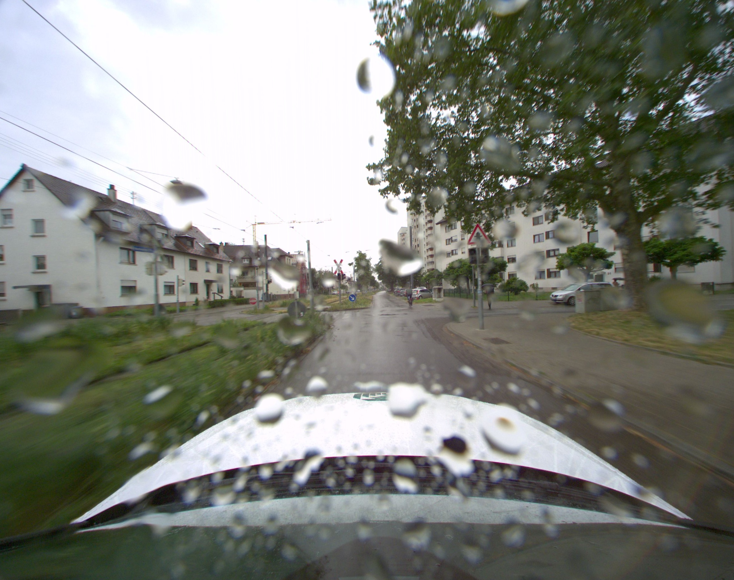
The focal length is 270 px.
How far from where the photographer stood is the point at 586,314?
1084 centimetres

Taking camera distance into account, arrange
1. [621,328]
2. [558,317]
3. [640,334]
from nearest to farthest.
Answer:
[640,334] → [621,328] → [558,317]

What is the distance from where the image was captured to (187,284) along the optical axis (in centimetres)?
3167

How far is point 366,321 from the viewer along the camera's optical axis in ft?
72.2

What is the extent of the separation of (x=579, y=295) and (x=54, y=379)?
16.9 metres

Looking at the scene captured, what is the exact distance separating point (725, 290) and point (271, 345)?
133ft

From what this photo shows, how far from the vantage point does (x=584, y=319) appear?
32.4ft

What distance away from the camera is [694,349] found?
17.0ft

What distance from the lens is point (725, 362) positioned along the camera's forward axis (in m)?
4.53

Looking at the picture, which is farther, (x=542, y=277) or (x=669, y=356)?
(x=542, y=277)

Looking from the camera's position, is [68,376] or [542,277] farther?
[542,277]

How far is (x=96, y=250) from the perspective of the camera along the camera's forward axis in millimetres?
21214

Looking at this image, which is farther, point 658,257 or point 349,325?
point 658,257

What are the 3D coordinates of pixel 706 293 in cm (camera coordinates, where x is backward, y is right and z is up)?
(-2369, 2880, -43)

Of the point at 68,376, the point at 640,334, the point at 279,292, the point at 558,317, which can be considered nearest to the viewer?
the point at 68,376

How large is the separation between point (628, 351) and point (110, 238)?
1250 inches

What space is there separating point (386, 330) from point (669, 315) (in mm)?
8952

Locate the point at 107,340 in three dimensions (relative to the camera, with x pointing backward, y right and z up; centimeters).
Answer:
(-926, -893, -172)

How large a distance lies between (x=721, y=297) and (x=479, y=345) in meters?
27.9

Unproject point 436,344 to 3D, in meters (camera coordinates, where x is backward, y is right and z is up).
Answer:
(-7.56, 1.77, -1.53)

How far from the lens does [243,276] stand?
52402mm

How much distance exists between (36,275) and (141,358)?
2518 cm

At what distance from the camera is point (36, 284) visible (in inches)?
831
